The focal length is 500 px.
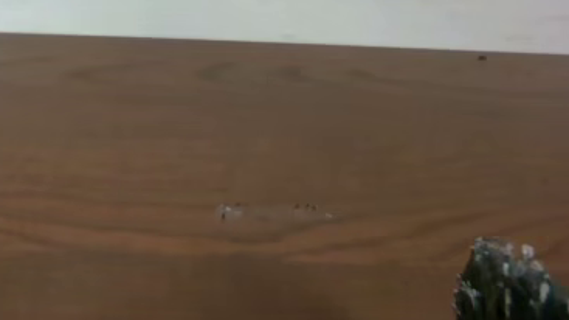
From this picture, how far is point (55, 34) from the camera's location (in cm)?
56.8

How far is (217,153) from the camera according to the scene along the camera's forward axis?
0.420m

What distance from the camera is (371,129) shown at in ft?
1.581

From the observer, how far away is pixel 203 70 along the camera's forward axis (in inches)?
21.26

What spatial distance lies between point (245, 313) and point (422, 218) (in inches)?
6.26

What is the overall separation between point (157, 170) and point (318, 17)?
31.4cm

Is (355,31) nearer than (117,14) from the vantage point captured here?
No

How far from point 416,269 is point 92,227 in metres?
0.214

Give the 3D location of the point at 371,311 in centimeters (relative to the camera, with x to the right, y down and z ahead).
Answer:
(4.8, 8.7, 31.5)

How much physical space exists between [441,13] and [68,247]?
19.93 inches

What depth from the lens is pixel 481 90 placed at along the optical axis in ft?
1.893

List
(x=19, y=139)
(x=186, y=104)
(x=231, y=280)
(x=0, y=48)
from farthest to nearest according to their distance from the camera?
(x=0, y=48) > (x=186, y=104) > (x=19, y=139) > (x=231, y=280)

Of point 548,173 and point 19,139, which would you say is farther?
point 548,173

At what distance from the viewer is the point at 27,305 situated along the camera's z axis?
0.900ft

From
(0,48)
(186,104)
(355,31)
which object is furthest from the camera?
(355,31)

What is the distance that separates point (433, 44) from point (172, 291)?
481 mm

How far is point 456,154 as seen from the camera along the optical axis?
46.6cm

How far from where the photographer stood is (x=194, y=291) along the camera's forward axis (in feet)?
0.994

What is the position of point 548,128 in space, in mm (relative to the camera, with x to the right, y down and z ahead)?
(247, -32, 526)

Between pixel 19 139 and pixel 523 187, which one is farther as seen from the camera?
pixel 523 187

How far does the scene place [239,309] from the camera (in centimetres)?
29.9

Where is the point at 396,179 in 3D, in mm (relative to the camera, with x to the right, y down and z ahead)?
(86, 14, 423)

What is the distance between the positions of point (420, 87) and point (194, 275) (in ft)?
1.159
